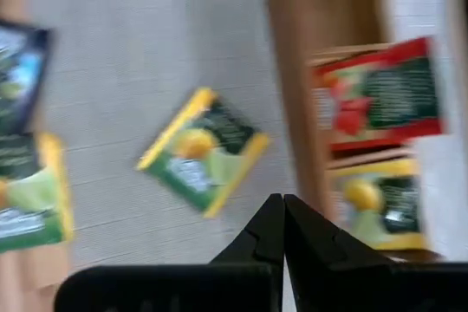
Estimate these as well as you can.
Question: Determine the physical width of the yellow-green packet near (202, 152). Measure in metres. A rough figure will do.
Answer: Approximately 0.07 metres

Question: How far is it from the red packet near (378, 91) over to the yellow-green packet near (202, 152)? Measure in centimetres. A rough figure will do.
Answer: Approximately 13 centimetres

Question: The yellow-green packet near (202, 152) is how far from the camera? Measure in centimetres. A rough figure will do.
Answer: Approximately 22 centimetres

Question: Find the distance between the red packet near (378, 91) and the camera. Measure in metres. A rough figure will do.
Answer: Approximately 0.20 metres

